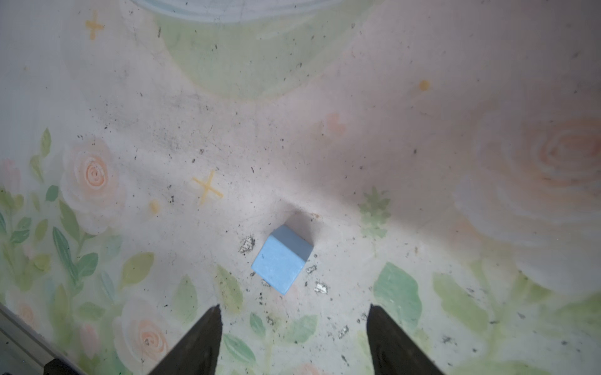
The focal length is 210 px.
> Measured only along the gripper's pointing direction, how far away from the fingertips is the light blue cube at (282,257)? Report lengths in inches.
1.9
